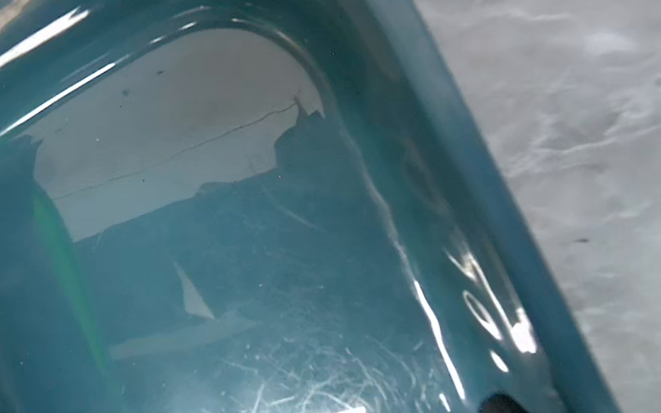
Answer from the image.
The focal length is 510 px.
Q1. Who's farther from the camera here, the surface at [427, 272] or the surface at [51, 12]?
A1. The surface at [427, 272], I'd say.

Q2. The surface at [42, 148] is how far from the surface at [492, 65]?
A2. The distance is about 130 mm.

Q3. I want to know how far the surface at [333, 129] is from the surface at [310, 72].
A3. It's about 16 mm.

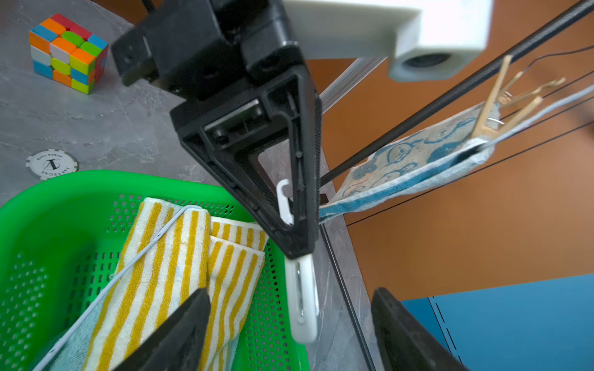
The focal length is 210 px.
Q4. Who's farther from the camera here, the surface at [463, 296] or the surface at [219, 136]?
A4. The surface at [463, 296], I'd say.

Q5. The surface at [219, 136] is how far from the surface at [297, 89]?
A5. The distance is about 40 mm.

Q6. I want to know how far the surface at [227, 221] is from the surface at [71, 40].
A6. It's about 296 mm.

